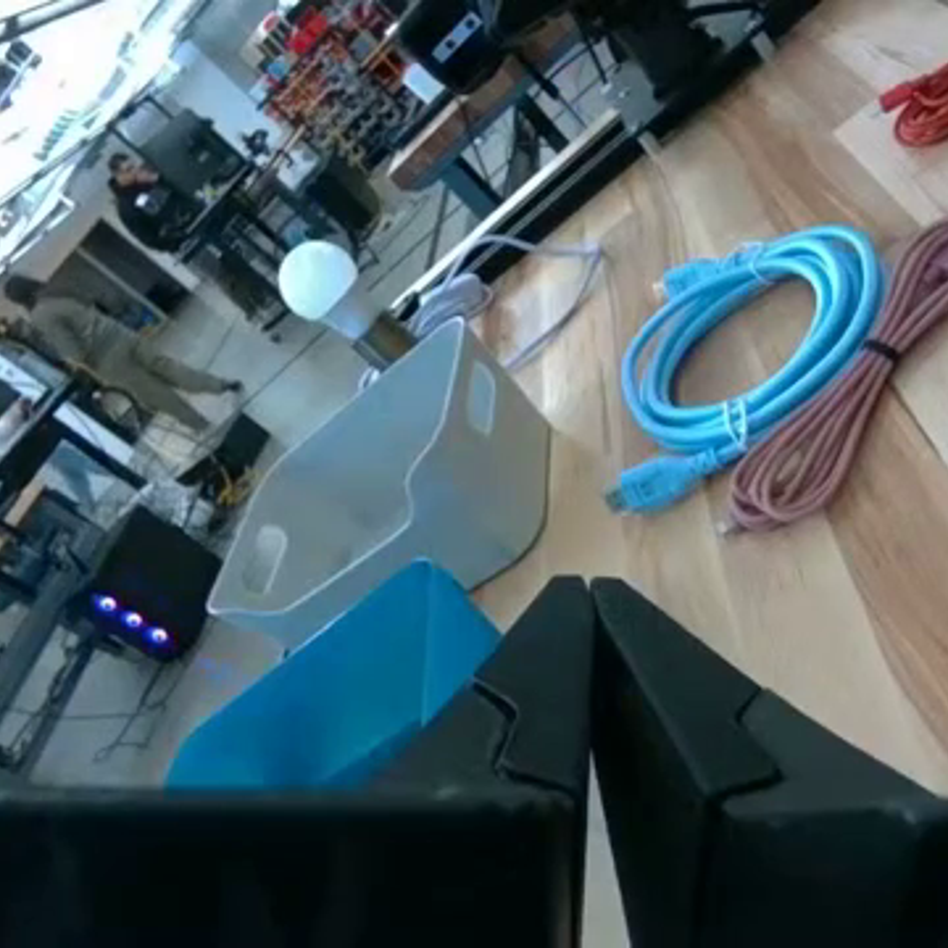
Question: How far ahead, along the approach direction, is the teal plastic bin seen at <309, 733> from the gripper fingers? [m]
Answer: 0.258 m

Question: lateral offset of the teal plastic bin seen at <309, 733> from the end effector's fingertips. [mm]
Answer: 117 mm to the left

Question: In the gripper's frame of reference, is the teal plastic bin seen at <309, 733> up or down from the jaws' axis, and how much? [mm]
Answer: 207 mm down

